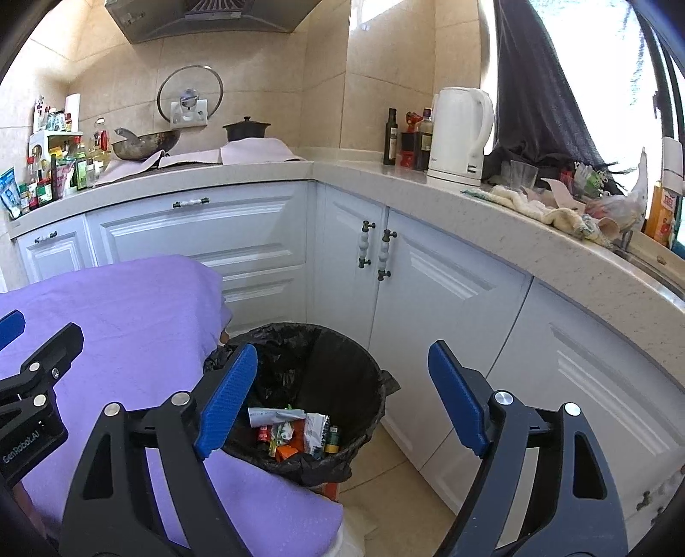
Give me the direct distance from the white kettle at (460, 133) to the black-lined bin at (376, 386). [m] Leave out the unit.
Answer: 0.593
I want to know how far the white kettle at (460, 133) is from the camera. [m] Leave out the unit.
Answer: 0.536
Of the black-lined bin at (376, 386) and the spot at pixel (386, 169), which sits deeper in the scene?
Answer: spot at pixel (386, 169)
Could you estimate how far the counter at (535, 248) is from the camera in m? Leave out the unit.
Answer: 0.255
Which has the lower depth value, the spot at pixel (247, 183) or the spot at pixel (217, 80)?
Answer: spot at pixel (247, 183)
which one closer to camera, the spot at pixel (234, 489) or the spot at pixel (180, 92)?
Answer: spot at pixel (234, 489)
